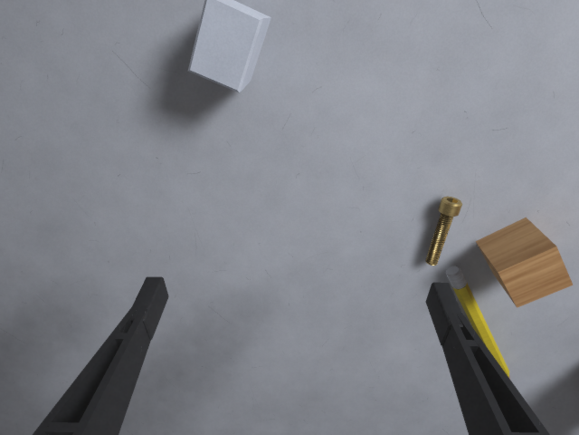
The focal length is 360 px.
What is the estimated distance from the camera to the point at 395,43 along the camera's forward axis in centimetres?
18.3

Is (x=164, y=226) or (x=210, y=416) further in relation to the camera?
(x=210, y=416)

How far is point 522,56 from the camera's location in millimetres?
182

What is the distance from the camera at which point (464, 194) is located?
221mm

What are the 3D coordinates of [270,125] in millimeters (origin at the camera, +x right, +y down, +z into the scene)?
(-11, -53, 207)

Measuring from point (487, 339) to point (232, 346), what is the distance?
200 millimetres

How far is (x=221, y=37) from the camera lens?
6.02 inches

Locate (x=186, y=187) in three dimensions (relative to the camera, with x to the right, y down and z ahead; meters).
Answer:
(-0.065, -0.019, 0.229)

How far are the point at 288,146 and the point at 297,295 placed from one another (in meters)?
0.115

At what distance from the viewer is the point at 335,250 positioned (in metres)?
0.247

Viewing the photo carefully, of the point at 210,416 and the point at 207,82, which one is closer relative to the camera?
the point at 207,82

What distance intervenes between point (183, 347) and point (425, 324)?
7.80 inches

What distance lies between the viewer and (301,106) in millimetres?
201

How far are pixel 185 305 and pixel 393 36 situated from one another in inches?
9.04

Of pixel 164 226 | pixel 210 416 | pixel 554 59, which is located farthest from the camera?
pixel 210 416

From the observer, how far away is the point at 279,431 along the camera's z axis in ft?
1.170

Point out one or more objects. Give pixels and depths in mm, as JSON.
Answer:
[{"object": "bolt", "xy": [444, 220], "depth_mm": 221}, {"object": "block", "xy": [228, 43], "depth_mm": 154}, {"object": "pencil", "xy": [474, 313], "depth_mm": 256}, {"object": "cube", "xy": [525, 262], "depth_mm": 204}]

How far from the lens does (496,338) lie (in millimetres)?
280
